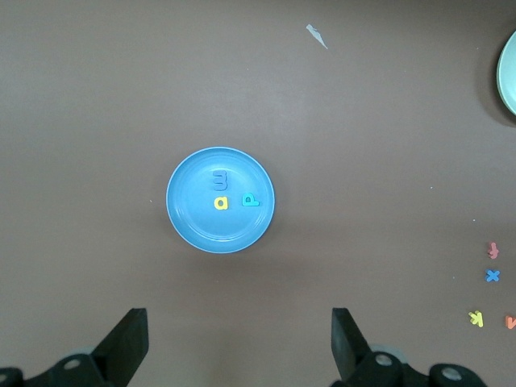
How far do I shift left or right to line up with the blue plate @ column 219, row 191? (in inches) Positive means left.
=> 3
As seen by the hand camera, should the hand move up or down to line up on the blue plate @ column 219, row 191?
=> up
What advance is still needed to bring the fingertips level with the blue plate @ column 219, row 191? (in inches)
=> 17
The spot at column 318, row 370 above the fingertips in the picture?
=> no
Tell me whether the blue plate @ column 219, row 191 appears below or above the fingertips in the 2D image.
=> above
